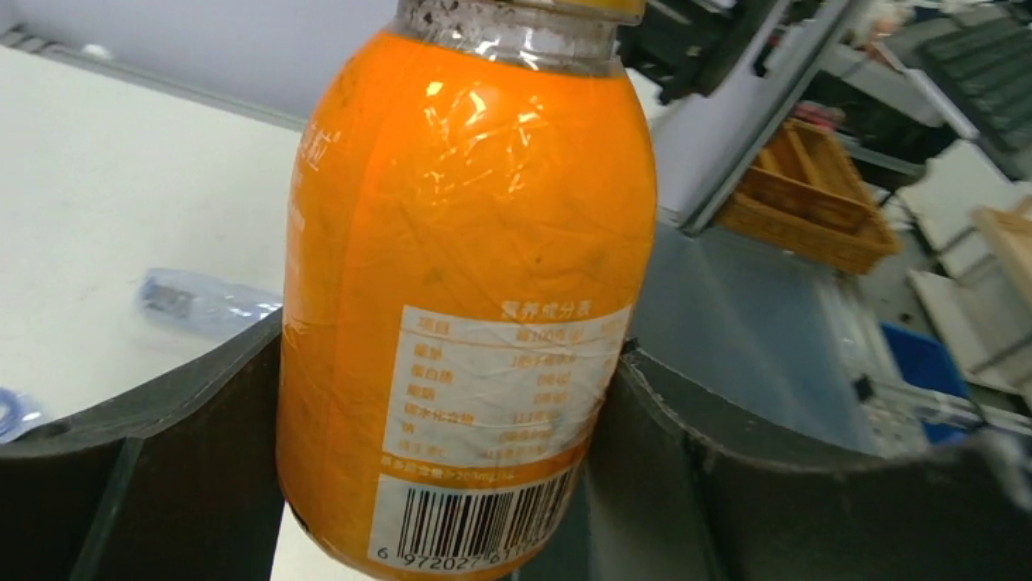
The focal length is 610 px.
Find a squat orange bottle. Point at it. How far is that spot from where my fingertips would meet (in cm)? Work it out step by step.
Where the fingertips would meet: at (439, 319), depth ≈ 14.9 cm
Squat orange bottle: at (473, 244), depth ≈ 8.1 cm
Forward = object depth − fingertip depth = 8.1 − 14.9 = -6.8 cm
Right of the fingertips ≈ 0.7 cm
Down from the fingertips ≈ -1.8 cm
Distance = √(forward² + right² + down²) = √((-6.8)² + 0.7² + (-1.8)²) = 7.1 cm
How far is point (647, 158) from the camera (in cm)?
9.3
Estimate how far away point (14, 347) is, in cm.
55.7
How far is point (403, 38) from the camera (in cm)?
8.8
